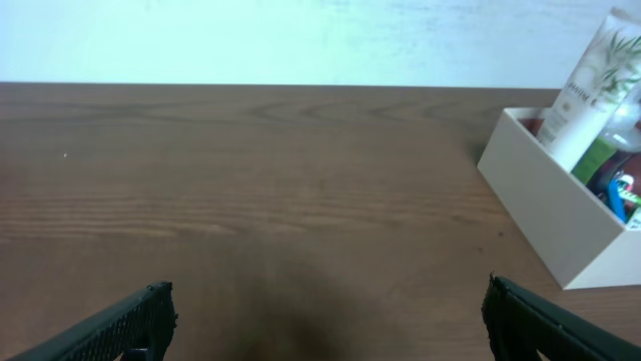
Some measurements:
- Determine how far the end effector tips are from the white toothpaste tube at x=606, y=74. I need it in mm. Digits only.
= 343
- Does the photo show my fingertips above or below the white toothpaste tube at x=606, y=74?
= below
